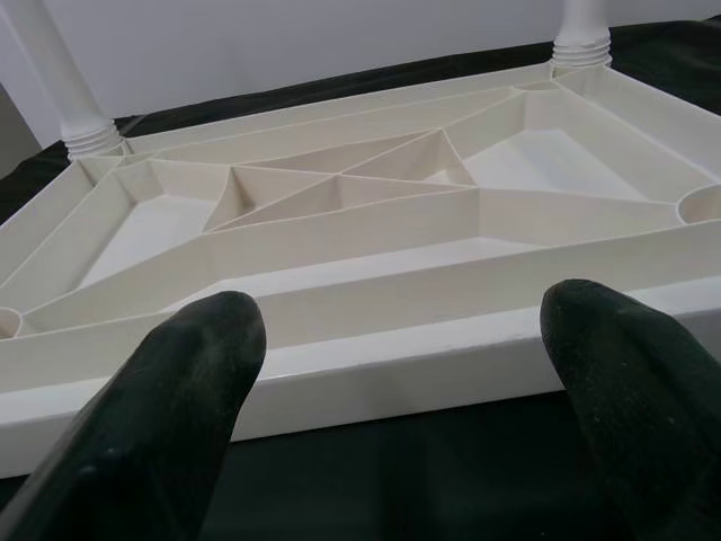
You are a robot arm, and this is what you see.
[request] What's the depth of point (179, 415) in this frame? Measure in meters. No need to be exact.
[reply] 0.06 m
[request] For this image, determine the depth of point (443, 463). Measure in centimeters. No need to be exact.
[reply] 17 cm
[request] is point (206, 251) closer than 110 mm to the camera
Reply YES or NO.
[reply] NO
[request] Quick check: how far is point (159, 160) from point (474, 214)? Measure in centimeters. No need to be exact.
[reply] 28 cm
